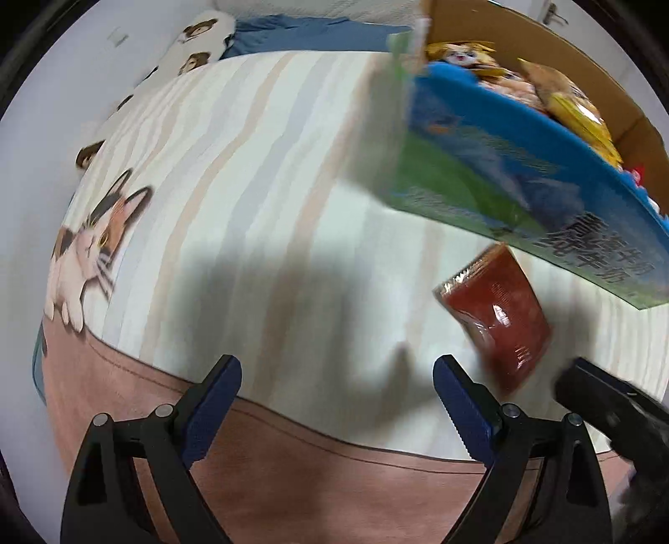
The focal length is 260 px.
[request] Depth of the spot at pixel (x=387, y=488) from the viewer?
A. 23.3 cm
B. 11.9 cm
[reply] B.
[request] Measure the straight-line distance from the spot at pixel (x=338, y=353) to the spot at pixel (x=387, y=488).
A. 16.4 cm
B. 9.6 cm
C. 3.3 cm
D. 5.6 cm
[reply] B.
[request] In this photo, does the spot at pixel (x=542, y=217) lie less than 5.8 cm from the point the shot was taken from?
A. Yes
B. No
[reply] B.
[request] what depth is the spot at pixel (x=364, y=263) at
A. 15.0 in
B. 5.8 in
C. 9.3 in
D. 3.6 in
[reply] B.
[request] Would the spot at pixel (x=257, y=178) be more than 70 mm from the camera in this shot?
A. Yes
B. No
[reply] A.
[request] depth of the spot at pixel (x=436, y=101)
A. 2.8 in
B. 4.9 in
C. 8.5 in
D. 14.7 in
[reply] A.
